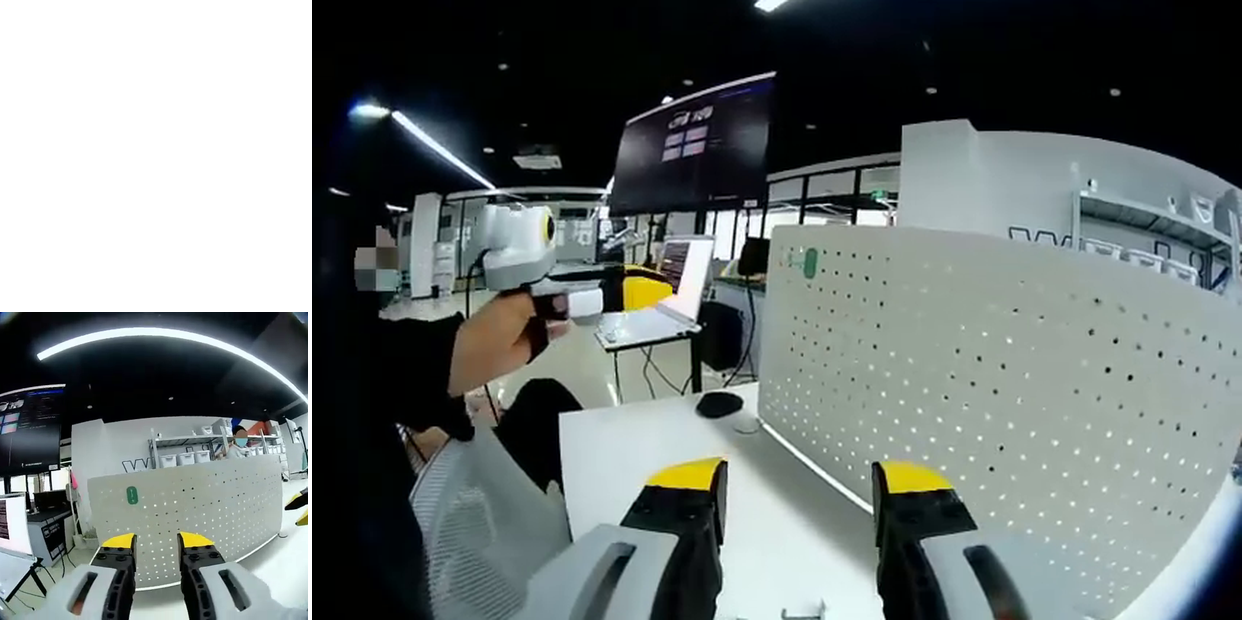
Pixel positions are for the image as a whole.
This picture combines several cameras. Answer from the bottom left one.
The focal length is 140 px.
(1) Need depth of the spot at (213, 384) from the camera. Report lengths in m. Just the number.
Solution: 2.14
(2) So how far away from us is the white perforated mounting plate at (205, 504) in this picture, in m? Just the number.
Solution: 0.34
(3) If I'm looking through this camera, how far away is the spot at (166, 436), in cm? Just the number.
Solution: 306
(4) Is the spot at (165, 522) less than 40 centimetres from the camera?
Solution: Yep.
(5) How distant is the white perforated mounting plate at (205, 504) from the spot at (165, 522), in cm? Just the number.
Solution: 12
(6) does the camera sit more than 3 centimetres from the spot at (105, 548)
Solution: Yep.
